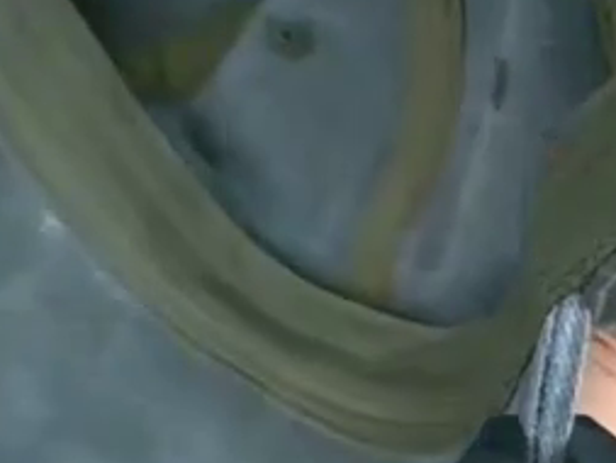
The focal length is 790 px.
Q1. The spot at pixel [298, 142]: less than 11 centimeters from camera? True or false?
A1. False

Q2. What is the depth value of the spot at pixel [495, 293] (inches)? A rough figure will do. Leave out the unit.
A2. 6

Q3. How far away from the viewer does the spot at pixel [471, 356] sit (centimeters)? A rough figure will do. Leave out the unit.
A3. 15

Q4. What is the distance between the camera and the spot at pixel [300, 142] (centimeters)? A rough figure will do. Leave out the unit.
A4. 18

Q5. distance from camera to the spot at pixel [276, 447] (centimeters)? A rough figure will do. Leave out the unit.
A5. 17

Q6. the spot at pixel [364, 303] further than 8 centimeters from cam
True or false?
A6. True

